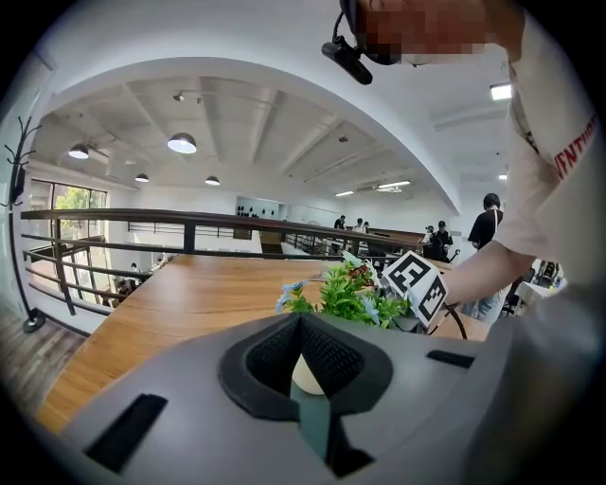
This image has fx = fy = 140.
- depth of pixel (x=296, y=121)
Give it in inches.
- about 121.9 inches
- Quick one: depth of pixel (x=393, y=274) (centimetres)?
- about 20.2 centimetres
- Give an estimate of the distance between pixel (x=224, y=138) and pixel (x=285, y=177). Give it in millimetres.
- about 2914 millimetres
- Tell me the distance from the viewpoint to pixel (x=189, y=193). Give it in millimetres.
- about 4851 millimetres
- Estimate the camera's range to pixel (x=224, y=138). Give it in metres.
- about 3.823 metres
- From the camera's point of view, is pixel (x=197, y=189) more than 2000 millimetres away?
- yes
